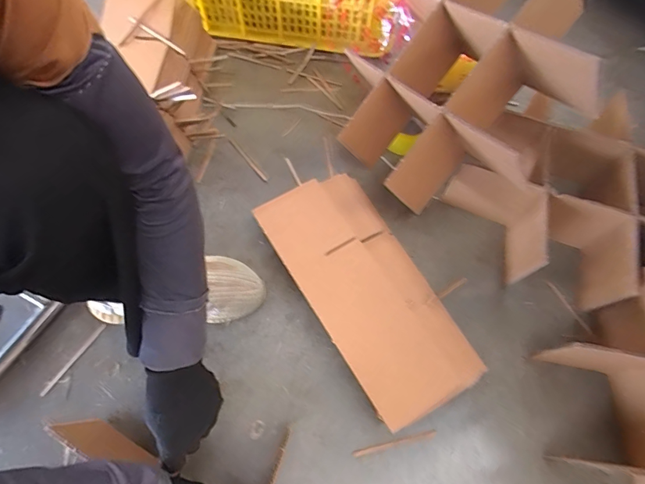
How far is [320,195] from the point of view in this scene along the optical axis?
0.65 metres

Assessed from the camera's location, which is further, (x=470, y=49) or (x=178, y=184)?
(x=470, y=49)

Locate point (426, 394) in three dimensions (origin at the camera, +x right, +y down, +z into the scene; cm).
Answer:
(14.4, 21.1, 52.5)

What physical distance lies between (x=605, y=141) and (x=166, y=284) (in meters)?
0.71

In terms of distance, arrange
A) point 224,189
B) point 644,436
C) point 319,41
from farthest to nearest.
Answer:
point 319,41
point 224,189
point 644,436

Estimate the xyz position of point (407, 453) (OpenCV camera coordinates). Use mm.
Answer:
(120, 299, 537)

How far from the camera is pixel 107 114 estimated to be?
267mm

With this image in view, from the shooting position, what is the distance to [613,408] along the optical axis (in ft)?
1.85

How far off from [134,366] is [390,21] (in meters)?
0.73

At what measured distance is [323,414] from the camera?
1.830 feet

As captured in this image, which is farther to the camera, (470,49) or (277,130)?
(277,130)

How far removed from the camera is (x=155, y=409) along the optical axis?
402 mm

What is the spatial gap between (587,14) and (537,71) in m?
0.68

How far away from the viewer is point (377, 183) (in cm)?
70.9

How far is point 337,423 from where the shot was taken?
0.55 metres

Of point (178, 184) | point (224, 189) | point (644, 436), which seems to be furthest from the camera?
point (224, 189)

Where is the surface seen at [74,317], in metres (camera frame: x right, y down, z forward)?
(-0.392, 0.120, 0.600)

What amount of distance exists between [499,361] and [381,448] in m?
0.23

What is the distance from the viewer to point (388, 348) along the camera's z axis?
1.797ft

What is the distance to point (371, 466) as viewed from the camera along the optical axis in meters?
0.53

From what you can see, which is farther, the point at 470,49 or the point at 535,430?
the point at 470,49

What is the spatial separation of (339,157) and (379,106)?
13.3 centimetres

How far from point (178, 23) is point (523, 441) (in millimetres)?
905
